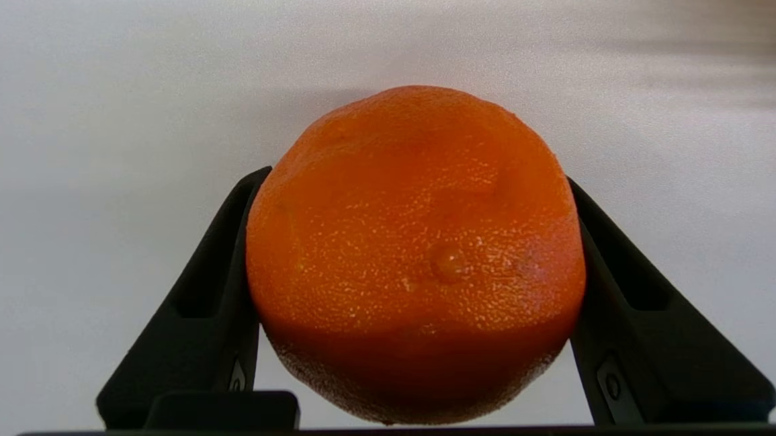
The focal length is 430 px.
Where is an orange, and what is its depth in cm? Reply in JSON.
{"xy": [414, 253], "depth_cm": 6.9}
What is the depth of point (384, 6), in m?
0.13
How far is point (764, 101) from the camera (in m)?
0.13
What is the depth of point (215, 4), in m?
0.13
